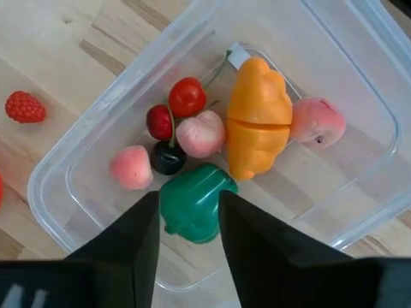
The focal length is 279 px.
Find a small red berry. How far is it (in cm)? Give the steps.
Position in the image: (24, 108)
Edges: (25, 92), (25, 122)
Size in the image = 122 - 92 = 30 px
Actual size ~ 2.3 cm
Depth = focal length * actual size / size in the image = 279 * 2.3 / 30 = 21.4 cm
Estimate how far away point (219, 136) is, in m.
0.177
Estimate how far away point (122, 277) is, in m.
0.050
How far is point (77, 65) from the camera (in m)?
0.209
